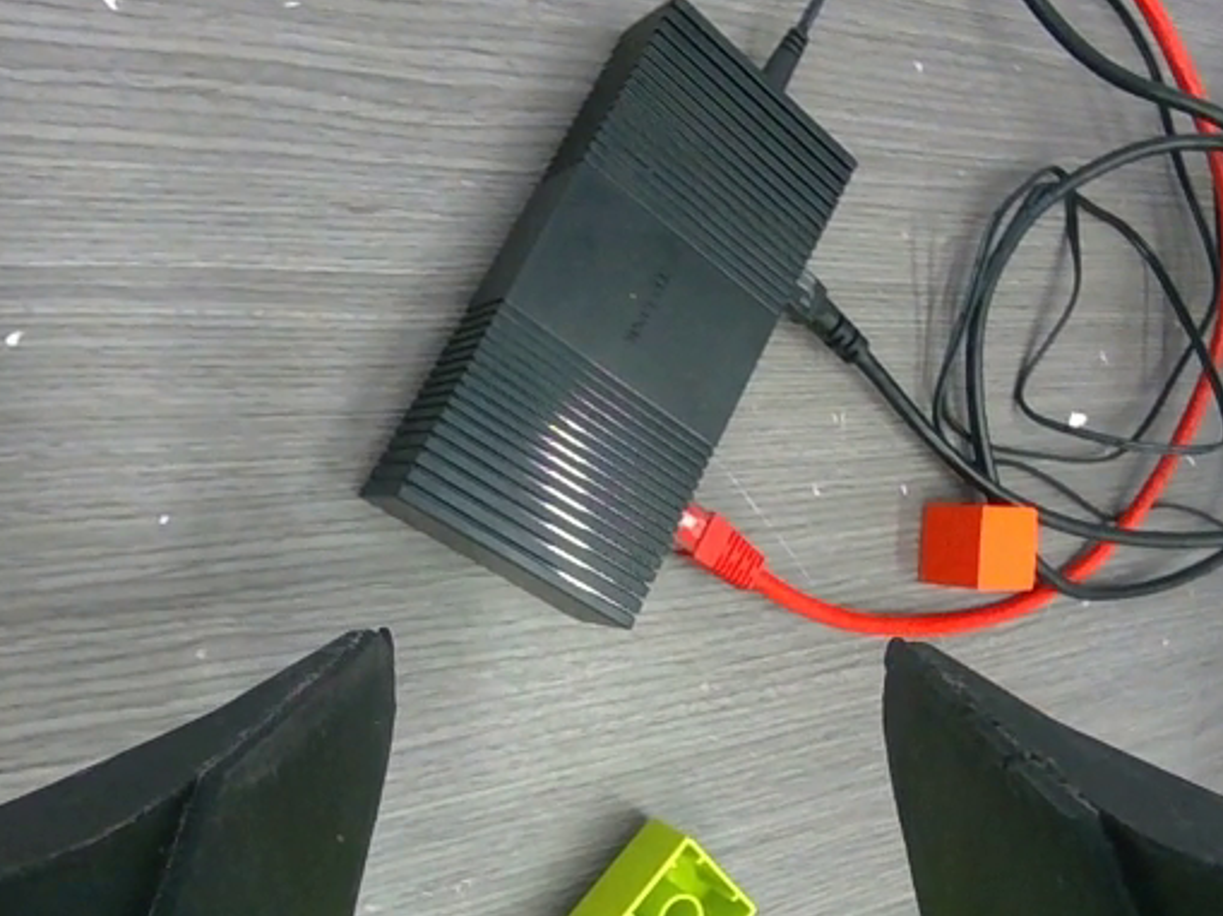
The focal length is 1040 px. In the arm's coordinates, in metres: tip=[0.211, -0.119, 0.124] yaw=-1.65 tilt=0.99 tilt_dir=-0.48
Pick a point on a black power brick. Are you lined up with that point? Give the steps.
Black power brick: at (565, 421)
Going straight down, the gripper lands at: (405, 602)
Error right in the image ≈ 0.029 m
Error up in the image ≈ 0.041 m
Image right, in the arm's axes = (cos(yaw), sin(yaw)) = (cos(-1.65), sin(-1.65)) = (-0.079, -0.997)
Image up, in the arm's axes = (-sin(yaw), cos(yaw)) = (0.997, -0.079)
Move = error right × image right + error up × image up = 0.029 × (-0.079, -0.997) + 0.041 × (0.997, -0.079) = (0.039, -0.032) m
Goal = tip + move = (0.211, -0.119) + (0.039, -0.032) = (0.250, -0.151) m
Length of the move = √(0.039² + (-0.032)²) = 0.050 m
Lined up (within 0.02 m)? 0.050 ≥ 0.02, so no
